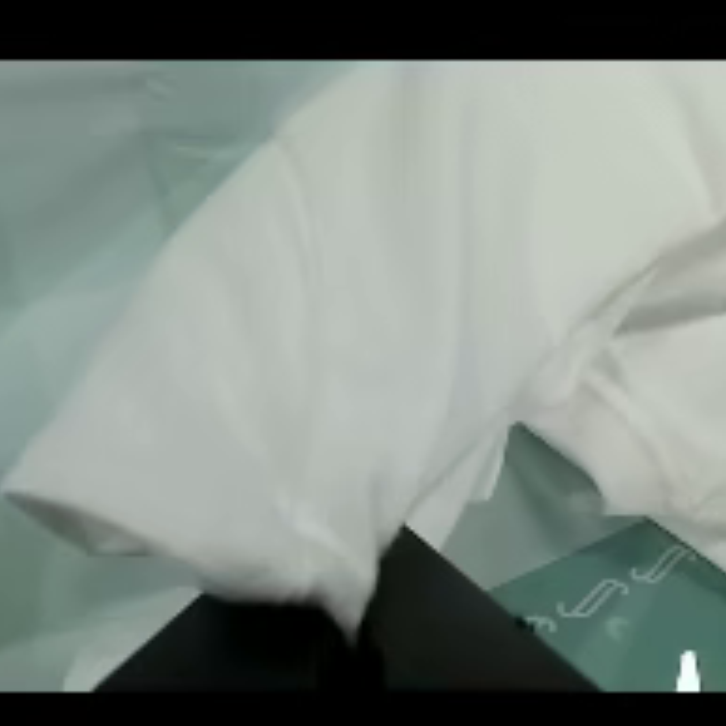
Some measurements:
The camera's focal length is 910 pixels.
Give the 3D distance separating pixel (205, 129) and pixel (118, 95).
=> ~1 inch
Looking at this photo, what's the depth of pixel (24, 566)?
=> ~9 inches
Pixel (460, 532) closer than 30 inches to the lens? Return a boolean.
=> True
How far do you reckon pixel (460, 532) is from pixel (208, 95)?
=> ~6 inches
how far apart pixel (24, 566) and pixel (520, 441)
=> ~6 inches
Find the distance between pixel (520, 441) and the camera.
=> ~12 inches
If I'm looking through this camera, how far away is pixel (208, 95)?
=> ~10 inches
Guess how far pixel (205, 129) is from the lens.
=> ~10 inches
